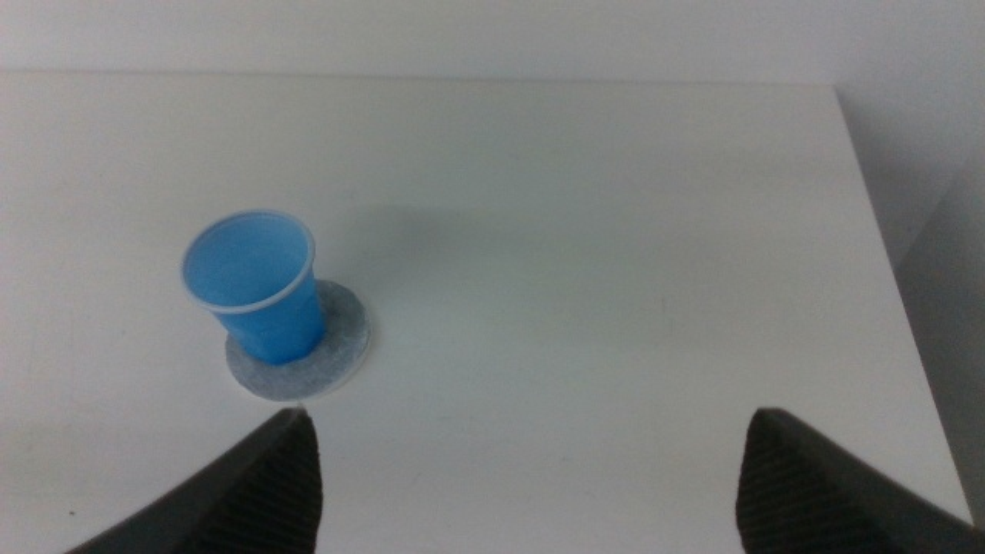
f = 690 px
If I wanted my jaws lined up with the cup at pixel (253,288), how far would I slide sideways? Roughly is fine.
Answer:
Around 15 centimeters left.
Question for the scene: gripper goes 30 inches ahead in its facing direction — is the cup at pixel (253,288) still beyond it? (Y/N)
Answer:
N.
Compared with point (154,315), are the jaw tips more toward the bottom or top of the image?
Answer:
The jaw tips are nearer the bottom of the image than point (154,315).
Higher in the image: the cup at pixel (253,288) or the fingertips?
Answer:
In the image, the cup at pixel (253,288) appears higher than the fingertips.
